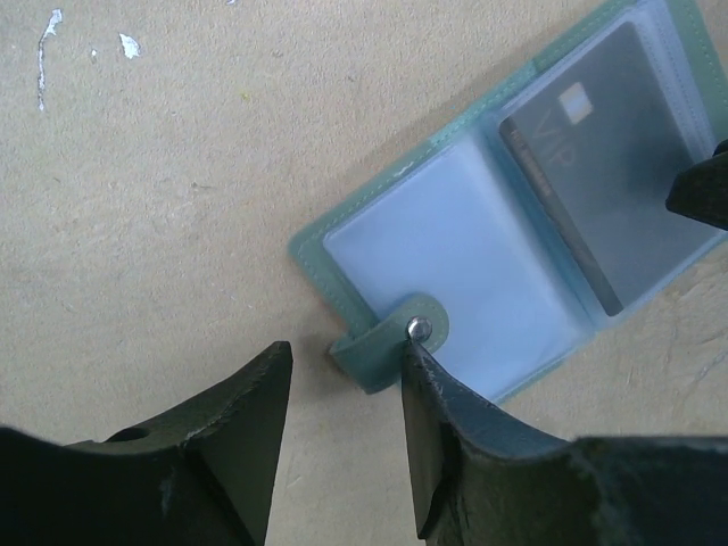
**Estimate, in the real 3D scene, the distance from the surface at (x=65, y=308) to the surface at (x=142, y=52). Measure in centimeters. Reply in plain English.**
Measured in 3D, the distance from the surface at (x=65, y=308) to the surface at (x=142, y=52) is 8.9 centimeters.

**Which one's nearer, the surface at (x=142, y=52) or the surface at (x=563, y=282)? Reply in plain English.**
Weighing the surface at (x=142, y=52) against the surface at (x=563, y=282) for camera distance, the nearer is the surface at (x=142, y=52).

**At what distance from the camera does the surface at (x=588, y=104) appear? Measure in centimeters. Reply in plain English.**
The estimated depth of the surface at (x=588, y=104) from the camera is 14.8 centimeters.

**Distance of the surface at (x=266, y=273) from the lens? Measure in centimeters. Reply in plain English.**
The camera is separated from the surface at (x=266, y=273) by 15.7 centimeters.

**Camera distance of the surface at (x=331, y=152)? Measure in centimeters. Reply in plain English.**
The camera's distance to the surface at (x=331, y=152) comes out to 15.0 centimeters.

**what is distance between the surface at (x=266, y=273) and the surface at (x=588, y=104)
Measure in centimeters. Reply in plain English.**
distance from the surface at (x=266, y=273) to the surface at (x=588, y=104) is roughly 12.5 centimeters

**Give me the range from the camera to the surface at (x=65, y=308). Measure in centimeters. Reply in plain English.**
The surface at (x=65, y=308) is at a depth of 15.1 centimeters.

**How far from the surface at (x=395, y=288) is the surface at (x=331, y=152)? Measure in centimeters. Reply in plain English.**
A straight line from the surface at (x=331, y=152) to the surface at (x=395, y=288) would be 5.2 centimeters long.

